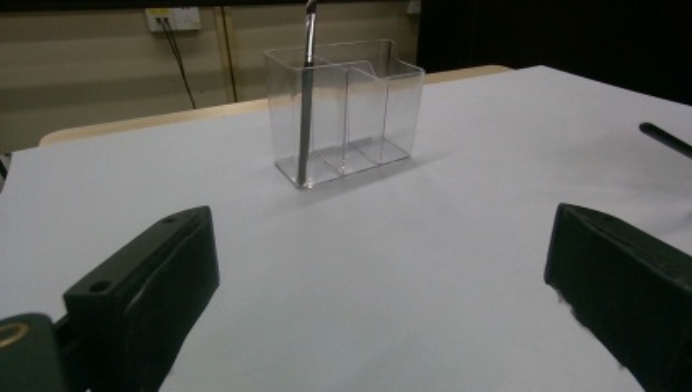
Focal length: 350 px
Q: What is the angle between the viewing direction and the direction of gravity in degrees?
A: 56
